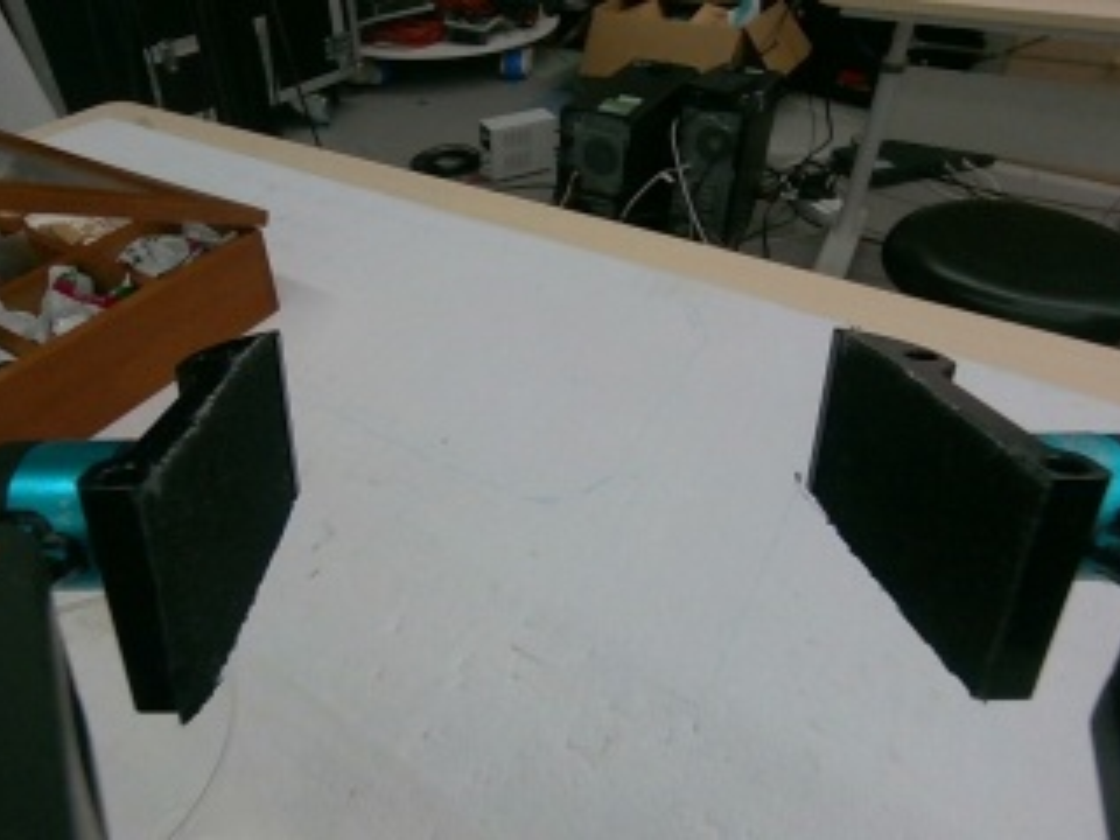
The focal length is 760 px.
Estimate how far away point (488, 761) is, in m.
0.240
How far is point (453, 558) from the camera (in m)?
0.301
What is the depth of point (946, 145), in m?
1.576
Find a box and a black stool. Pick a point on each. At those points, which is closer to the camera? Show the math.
Box: at (736, 43), depth ~ 222.9 cm
Black stool: at (1009, 260), depth ~ 90.3 cm
Comparison: 90.3 < 222.9
Closer: black stool
